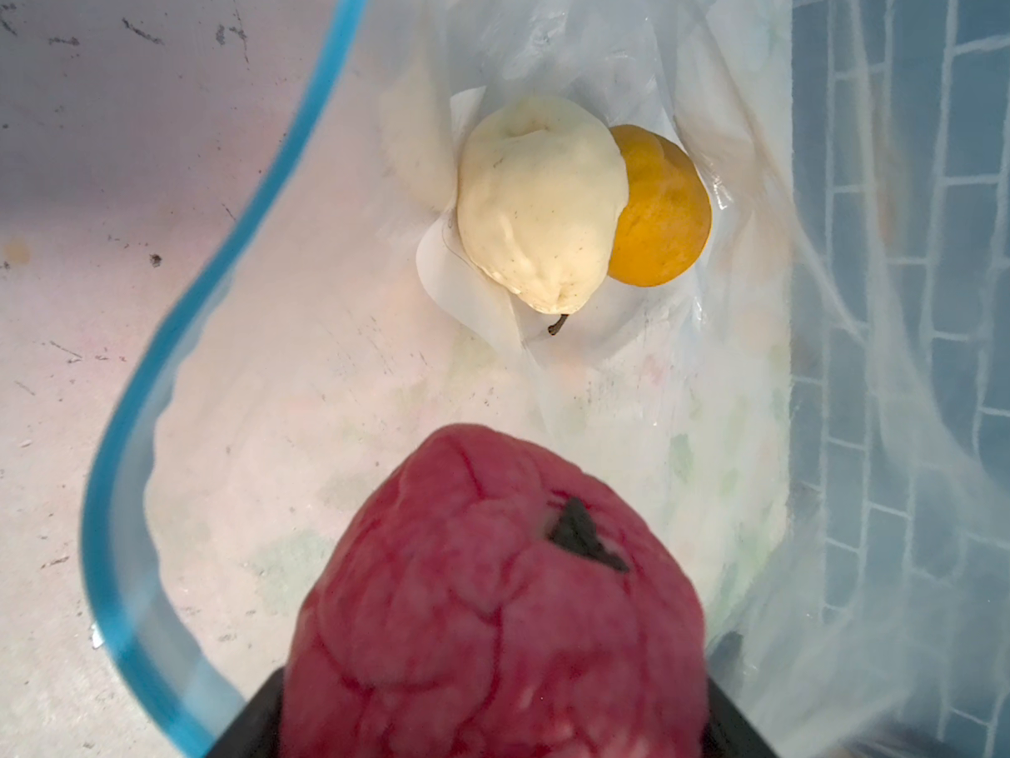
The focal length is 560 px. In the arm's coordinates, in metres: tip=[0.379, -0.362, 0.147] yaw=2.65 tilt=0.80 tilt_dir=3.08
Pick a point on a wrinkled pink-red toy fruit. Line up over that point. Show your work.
Wrinkled pink-red toy fruit: at (495, 596)
Spot straight below the gripper: (208, 475)
Gap right in the image ≈ -0.013 m (as if seen from straight overhead; perspective puts the point's pixel right of the landing spot)
Gap up in the image ≈ 0.028 m (as if seen from straight overhead; perspective puts the point's pixel below the landing spot)
Image right, in the arm's axes = (cos(yaw), sin(yaw)) = (cos(2.65), sin(2.65)) = (-0.882, 0.472)
Image up, in the arm's axes = (-sin(yaw), cos(yaw)) = (-0.472, -0.882)
Move = gap right * image right + gap up * image up = -0.013 * (-0.882, 0.472) + 0.028 * (-0.472, -0.882) = (-0.002, -0.031) m
Goal = tip + move = (0.379, -0.362) + (-0.002, -0.031) = (0.377, -0.393) m
Distance to move = sqrt((-0.002)^2 + (-0.031)^2) = 0.031 m
Lined up to begin with (within 0.02 m)? 0.031 >= 0.02, so no
